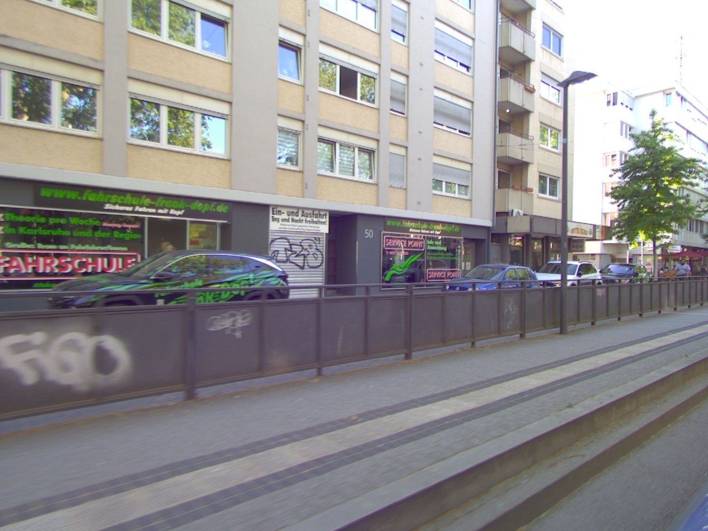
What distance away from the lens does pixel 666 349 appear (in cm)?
644

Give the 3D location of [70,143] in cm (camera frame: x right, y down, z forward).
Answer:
(-685, -284, 1115)

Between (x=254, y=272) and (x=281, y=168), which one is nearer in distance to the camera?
(x=254, y=272)

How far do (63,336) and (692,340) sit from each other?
8.27m

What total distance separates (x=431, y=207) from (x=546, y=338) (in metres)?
12.8

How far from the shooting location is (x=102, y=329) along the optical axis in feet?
11.9

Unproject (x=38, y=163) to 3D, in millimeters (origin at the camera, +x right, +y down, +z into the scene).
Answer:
(-7351, -2271, 10721)

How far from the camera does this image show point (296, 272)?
1564 cm

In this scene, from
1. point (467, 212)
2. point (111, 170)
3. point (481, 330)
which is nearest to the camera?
point (481, 330)

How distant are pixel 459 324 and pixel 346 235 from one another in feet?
37.6

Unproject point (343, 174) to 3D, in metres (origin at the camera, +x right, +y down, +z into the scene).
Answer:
(-0.39, -3.17, 16.84)

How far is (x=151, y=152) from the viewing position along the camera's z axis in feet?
40.6

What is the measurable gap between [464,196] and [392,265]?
5489mm

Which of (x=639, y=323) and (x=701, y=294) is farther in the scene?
(x=701, y=294)

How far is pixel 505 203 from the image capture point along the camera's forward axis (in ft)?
76.5

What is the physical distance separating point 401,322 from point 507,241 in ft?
63.7

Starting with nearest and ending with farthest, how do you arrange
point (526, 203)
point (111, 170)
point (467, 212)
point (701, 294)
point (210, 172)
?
point (111, 170) → point (210, 172) → point (701, 294) → point (467, 212) → point (526, 203)

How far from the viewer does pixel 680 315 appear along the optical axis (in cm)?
1121

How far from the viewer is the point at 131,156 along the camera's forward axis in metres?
12.1

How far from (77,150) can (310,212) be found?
706 cm

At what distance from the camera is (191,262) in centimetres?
980

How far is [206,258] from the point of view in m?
8.89

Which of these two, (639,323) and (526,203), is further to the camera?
(526,203)
